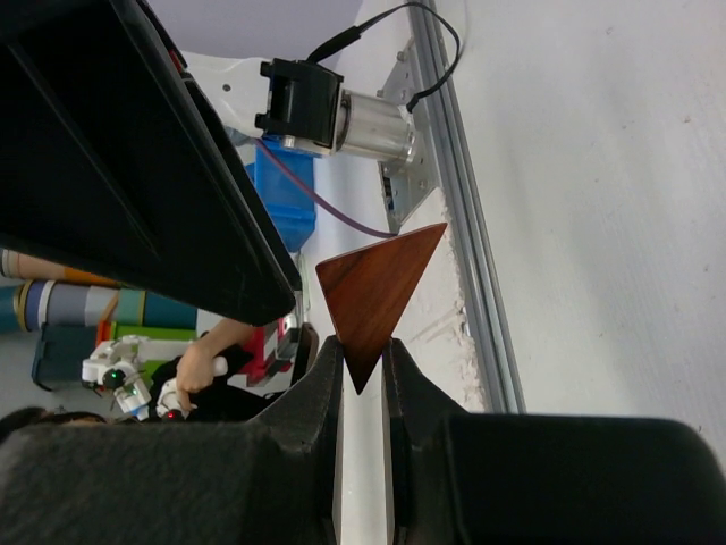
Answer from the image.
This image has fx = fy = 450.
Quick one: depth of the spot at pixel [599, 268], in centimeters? 26.2 cm
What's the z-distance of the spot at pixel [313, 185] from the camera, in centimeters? 84.0 cm
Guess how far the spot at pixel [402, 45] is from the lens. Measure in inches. 20.4 in
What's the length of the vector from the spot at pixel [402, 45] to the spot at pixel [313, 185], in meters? 0.366 m
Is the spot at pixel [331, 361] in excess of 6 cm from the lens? yep
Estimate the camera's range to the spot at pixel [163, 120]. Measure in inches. 4.0 in
